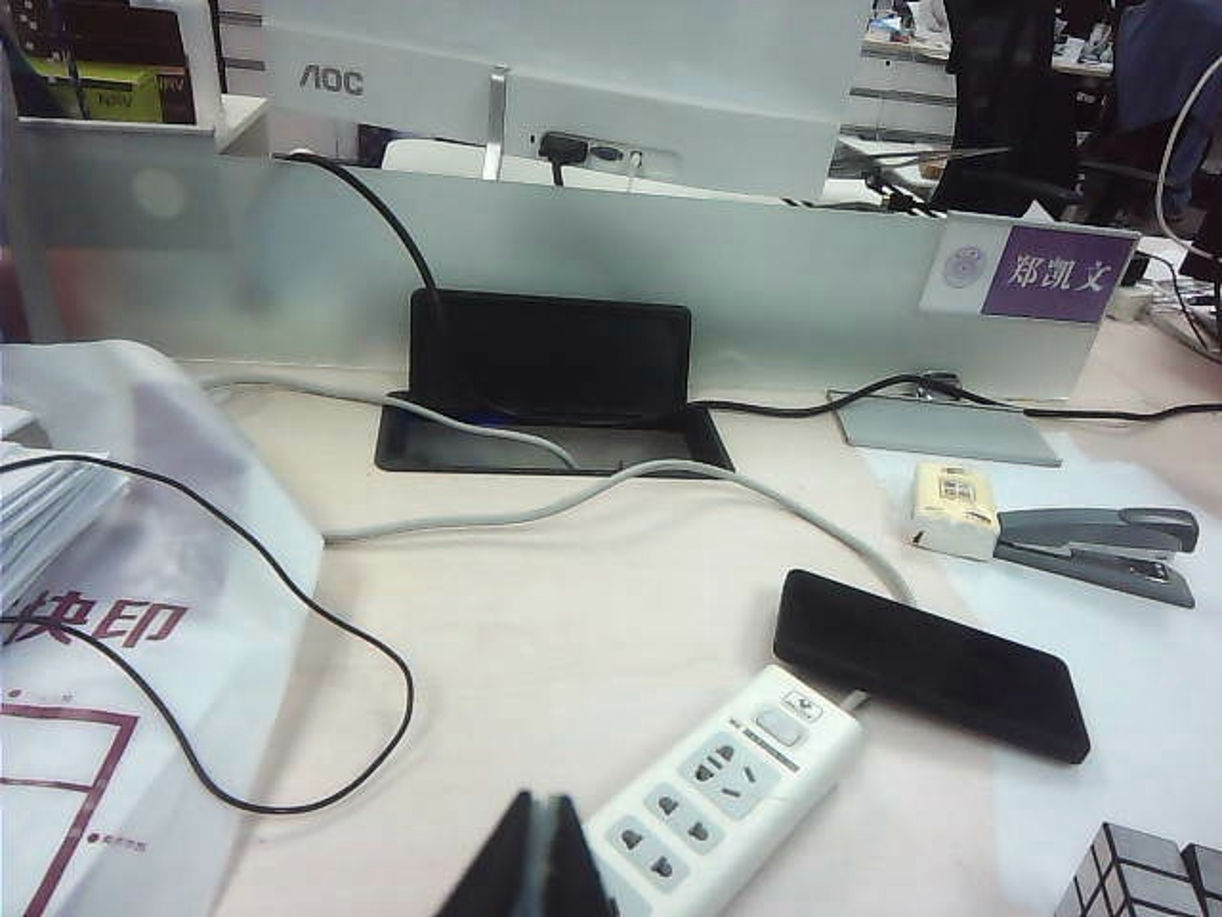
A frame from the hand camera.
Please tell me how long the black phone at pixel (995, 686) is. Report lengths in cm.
16.8 cm
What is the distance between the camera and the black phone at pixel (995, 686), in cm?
47.8 cm
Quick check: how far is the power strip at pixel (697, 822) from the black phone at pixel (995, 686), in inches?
8.3 in
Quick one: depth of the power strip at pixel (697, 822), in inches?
14.2 in
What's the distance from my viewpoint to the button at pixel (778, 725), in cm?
40.9 cm
